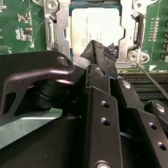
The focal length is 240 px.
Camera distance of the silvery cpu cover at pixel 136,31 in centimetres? 20.4
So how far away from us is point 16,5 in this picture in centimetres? 19.4
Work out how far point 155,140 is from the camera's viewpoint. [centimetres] 8.8
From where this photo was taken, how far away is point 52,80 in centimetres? 10.7
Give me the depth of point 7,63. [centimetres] 9.2
